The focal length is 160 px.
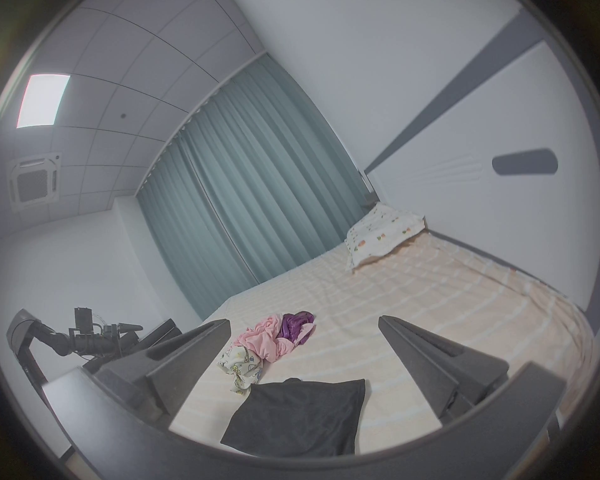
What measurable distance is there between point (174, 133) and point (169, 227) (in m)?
1.479

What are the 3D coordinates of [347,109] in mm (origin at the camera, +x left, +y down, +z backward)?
(-289, -791, -805)

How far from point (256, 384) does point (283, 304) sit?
52.3cm

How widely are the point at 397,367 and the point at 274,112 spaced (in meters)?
2.187

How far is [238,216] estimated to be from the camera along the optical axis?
75.70 inches

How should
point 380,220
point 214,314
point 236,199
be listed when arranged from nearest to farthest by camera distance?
point 380,220 < point 214,314 < point 236,199

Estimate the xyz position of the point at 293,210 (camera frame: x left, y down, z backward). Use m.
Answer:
(0.067, -0.326, -1.780)

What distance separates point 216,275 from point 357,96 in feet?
8.258

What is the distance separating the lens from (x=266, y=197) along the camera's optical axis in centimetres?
180.2

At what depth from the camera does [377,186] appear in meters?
1.105

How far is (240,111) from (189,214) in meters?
1.543

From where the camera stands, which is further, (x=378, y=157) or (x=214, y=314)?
(x=214, y=314)

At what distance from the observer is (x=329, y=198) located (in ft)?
5.517

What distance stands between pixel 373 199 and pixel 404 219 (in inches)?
27.04

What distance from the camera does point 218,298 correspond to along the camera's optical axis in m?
2.317

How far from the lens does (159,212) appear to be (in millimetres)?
2208

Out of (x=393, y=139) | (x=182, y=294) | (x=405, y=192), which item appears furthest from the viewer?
(x=182, y=294)

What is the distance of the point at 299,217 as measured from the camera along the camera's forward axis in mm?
1786

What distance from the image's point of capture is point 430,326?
29.4 centimetres

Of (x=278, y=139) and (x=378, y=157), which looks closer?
(x=378, y=157)

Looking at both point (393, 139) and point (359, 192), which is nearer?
point (393, 139)

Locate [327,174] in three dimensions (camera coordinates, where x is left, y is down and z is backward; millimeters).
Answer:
(-288, -684, -1626)

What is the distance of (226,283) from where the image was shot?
2208 millimetres
